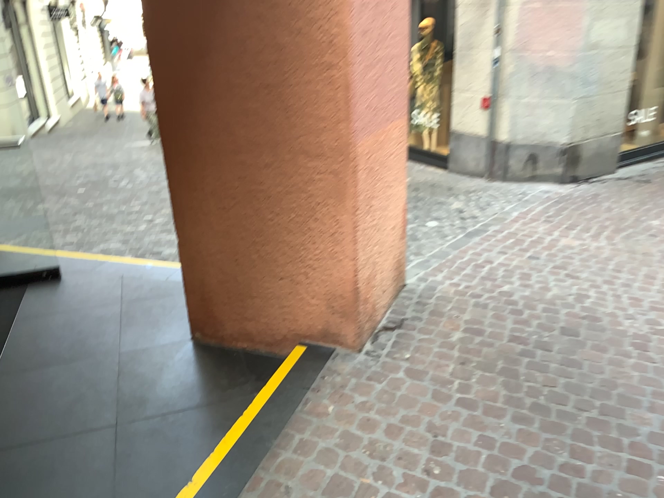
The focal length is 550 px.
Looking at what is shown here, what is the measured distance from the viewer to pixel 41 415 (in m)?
2.54

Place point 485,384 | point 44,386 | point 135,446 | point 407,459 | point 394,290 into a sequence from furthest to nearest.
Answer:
point 394,290
point 44,386
point 485,384
point 135,446
point 407,459

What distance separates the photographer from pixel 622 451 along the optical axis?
2.07 meters

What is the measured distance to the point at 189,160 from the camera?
8.52ft

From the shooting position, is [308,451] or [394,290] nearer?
[308,451]

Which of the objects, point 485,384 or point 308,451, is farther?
point 485,384

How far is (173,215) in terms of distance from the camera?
280 cm

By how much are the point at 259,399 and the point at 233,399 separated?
265 mm

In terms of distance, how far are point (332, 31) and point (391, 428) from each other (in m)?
1.58

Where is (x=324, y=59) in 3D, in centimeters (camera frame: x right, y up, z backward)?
(-1, 75, -221)

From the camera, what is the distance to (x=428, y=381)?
2.51 meters

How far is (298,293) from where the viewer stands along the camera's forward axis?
2658 mm

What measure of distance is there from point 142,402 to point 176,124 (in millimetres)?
1302

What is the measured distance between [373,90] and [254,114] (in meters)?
0.61

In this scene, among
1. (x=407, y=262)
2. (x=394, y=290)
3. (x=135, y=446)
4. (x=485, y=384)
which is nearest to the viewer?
(x=135, y=446)

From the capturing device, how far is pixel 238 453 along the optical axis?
2.05 m

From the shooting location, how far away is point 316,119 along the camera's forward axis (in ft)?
7.56

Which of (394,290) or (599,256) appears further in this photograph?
(599,256)

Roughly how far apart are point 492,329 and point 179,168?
6.01ft

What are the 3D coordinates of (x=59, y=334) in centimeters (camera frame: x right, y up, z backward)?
(-155, -50, -322)

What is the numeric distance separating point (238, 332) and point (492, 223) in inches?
111

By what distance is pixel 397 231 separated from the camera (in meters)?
3.33

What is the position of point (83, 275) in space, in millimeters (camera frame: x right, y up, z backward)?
(-1771, -187, -4035)
